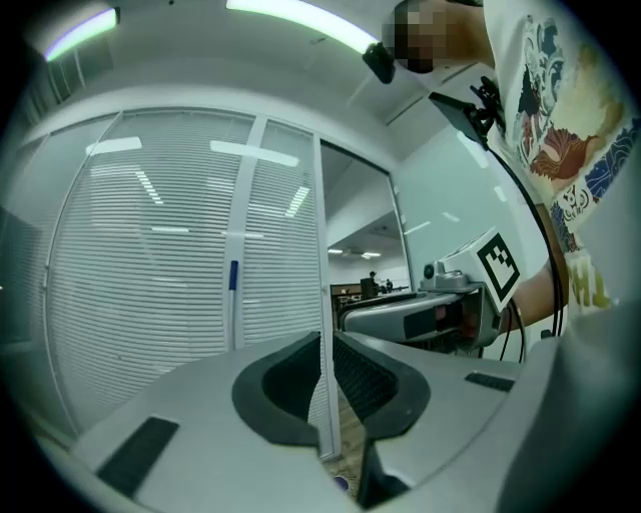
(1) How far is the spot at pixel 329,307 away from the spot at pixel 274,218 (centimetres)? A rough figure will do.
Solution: Roughly 58 cm
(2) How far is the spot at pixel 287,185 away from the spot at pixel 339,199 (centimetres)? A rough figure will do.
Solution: Roughly 281 cm
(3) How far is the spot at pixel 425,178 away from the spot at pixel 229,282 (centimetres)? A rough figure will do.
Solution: Roughly 173 cm
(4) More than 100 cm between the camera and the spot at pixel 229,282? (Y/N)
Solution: N
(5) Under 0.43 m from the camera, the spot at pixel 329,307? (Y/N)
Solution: N
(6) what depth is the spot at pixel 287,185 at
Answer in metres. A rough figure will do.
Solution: Roughly 0.87 m
